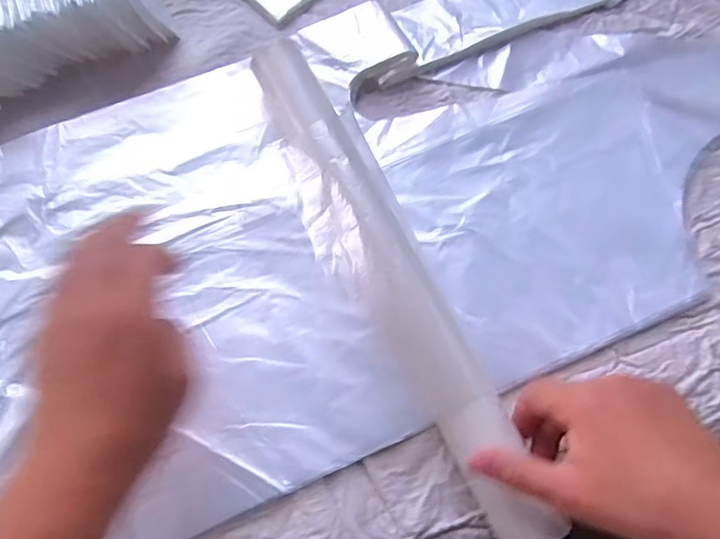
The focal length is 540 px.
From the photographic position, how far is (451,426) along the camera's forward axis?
323 mm

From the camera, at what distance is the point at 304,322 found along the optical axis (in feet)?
1.18

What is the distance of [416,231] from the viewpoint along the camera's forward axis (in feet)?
1.24

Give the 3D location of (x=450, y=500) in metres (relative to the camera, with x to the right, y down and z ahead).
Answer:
(0.053, 0.139, 0.326)

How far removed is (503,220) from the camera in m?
0.39

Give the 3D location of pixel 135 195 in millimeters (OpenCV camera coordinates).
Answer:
(-162, -54, 379)

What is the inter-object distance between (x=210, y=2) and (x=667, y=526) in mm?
474

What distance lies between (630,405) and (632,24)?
0.34 metres

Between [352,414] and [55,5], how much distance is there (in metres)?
0.35

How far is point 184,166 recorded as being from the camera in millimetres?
390

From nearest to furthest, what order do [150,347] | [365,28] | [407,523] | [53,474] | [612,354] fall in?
[53,474] → [150,347] → [407,523] → [612,354] → [365,28]

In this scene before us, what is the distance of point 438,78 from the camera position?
0.44 meters

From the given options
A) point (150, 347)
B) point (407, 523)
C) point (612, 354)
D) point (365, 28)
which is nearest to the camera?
point (150, 347)

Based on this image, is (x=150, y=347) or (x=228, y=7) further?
(x=228, y=7)

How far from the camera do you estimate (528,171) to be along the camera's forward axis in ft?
1.35

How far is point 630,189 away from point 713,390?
0.483ft

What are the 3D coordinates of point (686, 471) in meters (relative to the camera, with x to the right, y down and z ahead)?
(0.146, 0.091, 0.253)

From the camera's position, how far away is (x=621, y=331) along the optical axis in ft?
1.21

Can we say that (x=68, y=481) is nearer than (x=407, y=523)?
Yes

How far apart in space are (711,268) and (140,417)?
379 millimetres

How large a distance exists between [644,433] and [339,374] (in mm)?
168

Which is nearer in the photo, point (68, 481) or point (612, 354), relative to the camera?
point (68, 481)

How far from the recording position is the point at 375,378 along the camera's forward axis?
343 millimetres
